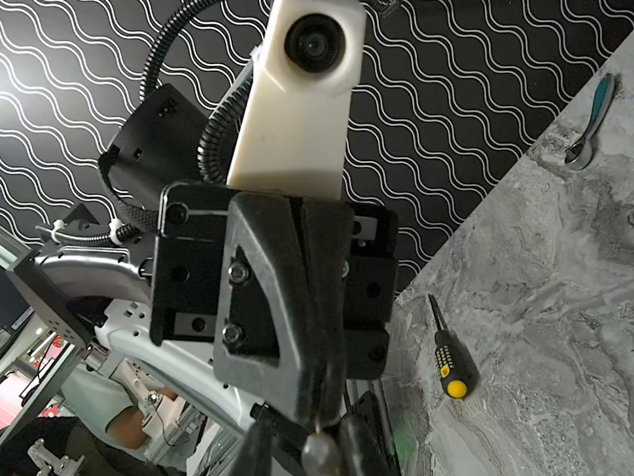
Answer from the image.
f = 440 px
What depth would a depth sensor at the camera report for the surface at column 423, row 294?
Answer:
67.4 cm.
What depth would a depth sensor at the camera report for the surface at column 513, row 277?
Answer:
51.8 cm.
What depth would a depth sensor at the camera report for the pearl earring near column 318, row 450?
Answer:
8.7 cm.
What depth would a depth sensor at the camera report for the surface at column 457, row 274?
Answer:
62.6 cm.
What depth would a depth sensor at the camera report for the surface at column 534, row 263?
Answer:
49.9 cm.
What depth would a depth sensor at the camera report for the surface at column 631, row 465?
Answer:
30.6 cm.
